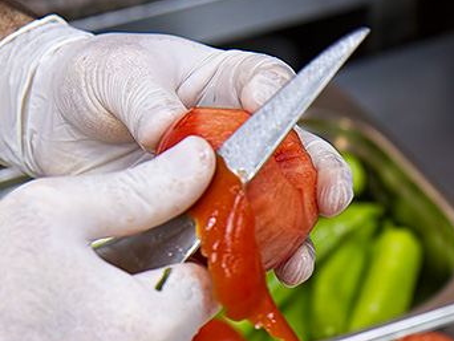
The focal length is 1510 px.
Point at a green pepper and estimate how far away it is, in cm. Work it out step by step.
Location: (337, 287)
Edge pixels: (317, 340), (357, 234)
Apparent size = sqrt((357 - 317)**2 + (340 - 234)**2) = 113 px
Physical size ~ 8.1 cm
Distance = focal length * physical size / apparent size = 1510 * 8.1 / 113 = 108.2 cm
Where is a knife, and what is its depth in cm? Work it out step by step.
Location: (236, 159)
Edge pixels: (128, 271), (367, 29)
Apparent size = sqrt((367 - 128)**2 + (271 - 29)**2) = 340 px
Physical size ~ 16.1 cm
Distance = focal length * physical size / apparent size = 1510 * 16.1 / 340 = 71.5 cm
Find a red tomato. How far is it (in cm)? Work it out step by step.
Location: (270, 185)
Edge pixels: (201, 108), (307, 235)
Apparent size = sqrt((307 - 201)**2 + (235 - 108)**2) = 165 px
Physical size ~ 8.3 cm
Distance = focal length * physical size / apparent size = 1510 * 8.3 / 165 = 76.0 cm
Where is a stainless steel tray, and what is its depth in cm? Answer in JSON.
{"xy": [449, 251], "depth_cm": 107.8}
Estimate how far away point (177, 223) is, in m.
0.739
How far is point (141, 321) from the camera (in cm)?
70.3
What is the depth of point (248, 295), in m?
0.718
